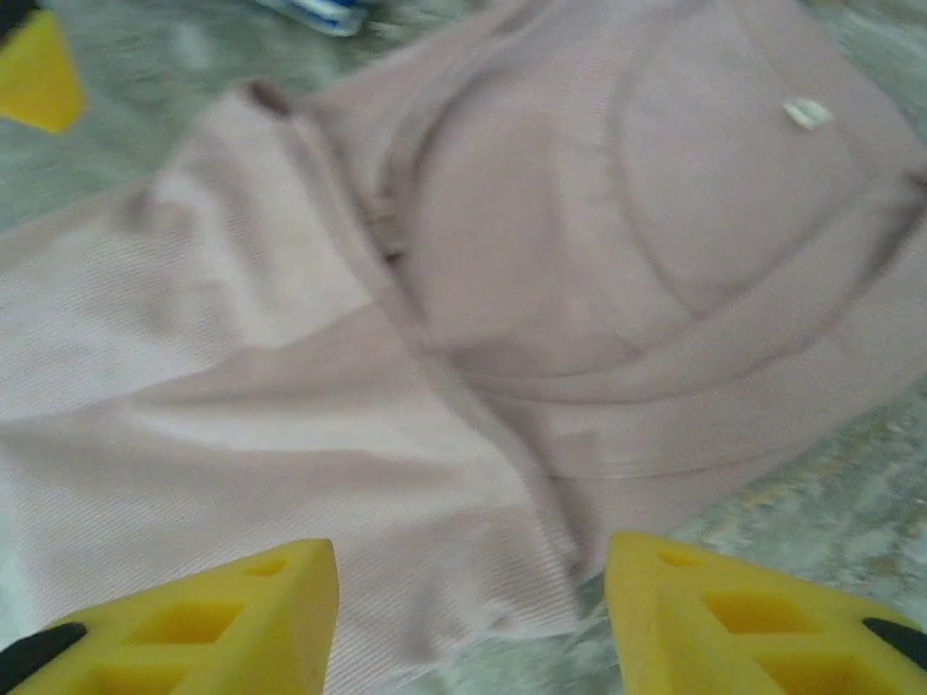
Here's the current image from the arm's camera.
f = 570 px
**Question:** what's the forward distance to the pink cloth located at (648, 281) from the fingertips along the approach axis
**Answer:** I'd say 13.0 centimetres.

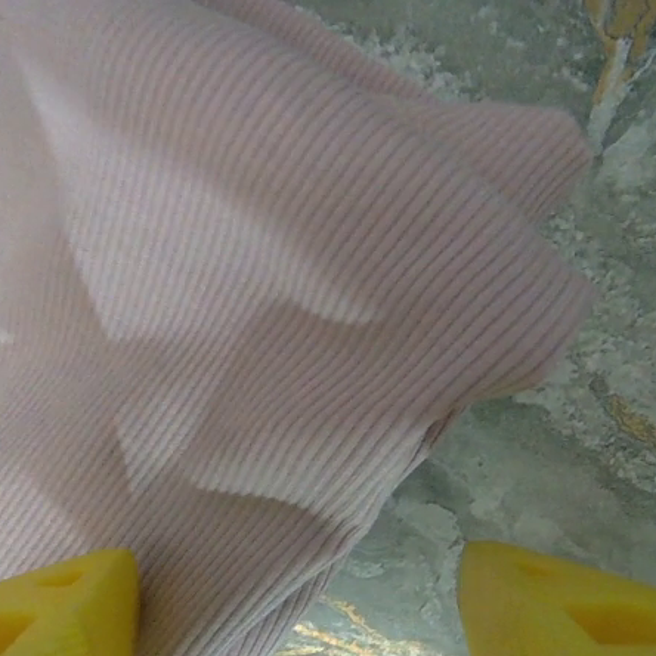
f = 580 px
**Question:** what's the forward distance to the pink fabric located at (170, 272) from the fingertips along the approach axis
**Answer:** I'd say 2.5 centimetres.

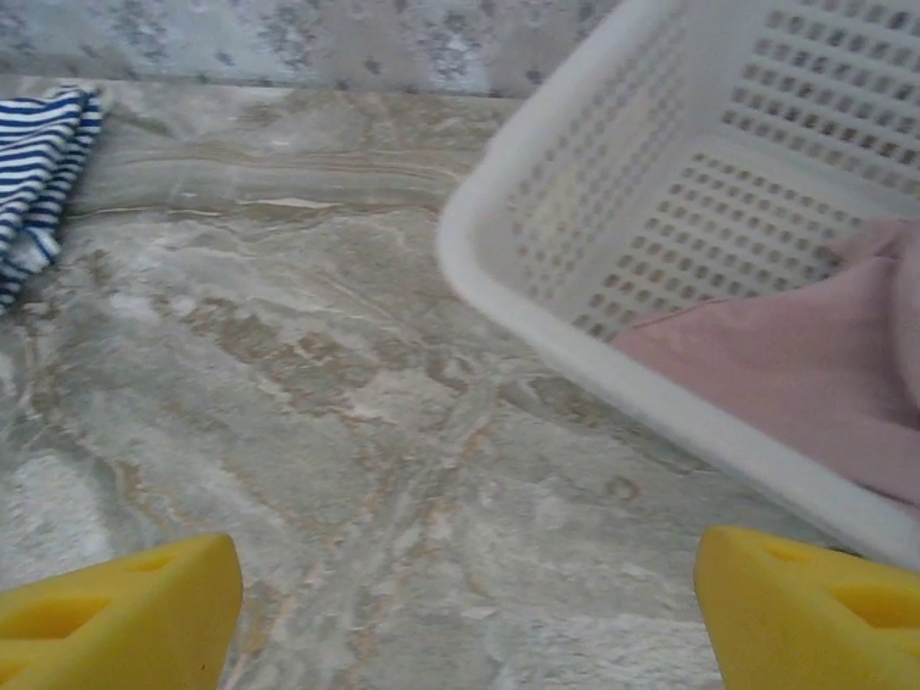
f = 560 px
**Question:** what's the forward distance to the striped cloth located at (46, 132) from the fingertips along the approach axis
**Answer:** I'd say 31.6 centimetres.

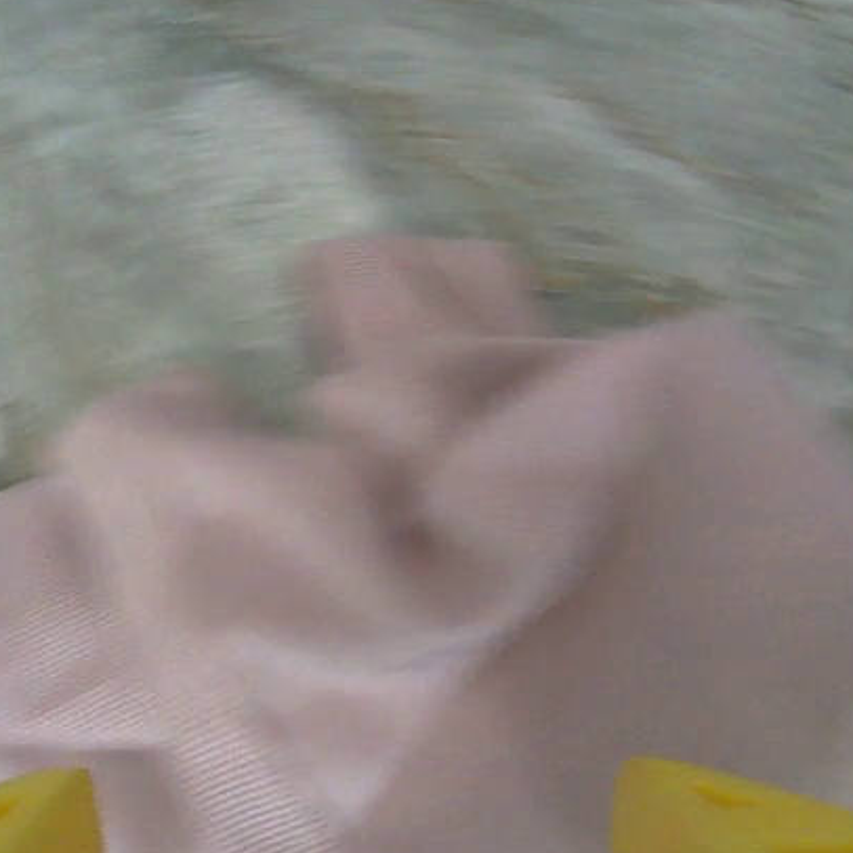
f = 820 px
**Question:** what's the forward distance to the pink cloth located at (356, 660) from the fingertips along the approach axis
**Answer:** I'd say 7.1 centimetres.

